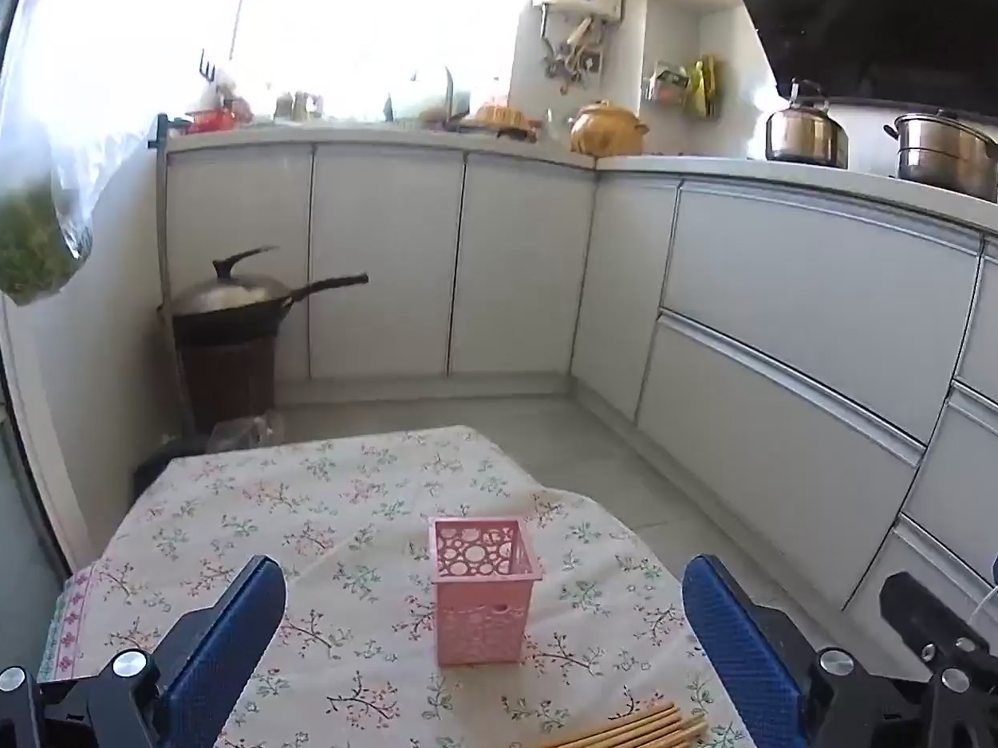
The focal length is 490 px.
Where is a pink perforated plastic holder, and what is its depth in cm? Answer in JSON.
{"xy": [493, 618], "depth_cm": 34.8}
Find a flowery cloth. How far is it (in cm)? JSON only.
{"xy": [347, 697], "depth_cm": 32.5}
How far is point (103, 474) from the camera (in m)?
0.698
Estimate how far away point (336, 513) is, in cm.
52.2
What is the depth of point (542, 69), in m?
1.568
